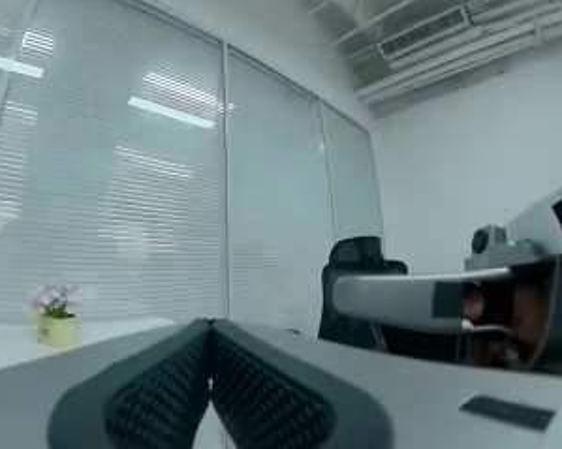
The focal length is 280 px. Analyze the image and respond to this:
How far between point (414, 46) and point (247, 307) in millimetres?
2728

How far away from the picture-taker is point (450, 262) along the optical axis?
273.9cm

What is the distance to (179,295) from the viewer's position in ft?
3.84

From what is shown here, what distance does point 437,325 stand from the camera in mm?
160

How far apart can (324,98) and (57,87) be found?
2.12 meters

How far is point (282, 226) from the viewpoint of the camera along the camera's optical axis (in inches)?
68.71

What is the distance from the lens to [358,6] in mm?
2342

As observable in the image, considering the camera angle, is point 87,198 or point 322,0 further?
point 322,0

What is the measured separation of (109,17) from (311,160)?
62.83 inches

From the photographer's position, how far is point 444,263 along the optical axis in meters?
2.76

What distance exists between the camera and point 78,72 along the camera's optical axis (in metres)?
0.84

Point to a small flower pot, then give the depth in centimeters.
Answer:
(57, 320), 58.7 centimeters

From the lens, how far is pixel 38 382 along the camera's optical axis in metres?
0.06

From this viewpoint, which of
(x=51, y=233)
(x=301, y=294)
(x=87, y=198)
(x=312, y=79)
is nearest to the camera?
(x=51, y=233)

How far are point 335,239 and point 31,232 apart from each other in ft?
6.42

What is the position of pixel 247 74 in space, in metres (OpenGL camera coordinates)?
(-0.183, 0.958, -1.651)

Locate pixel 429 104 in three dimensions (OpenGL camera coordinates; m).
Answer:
(1.703, 1.261, -2.957)

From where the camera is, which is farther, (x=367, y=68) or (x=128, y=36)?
(x=367, y=68)
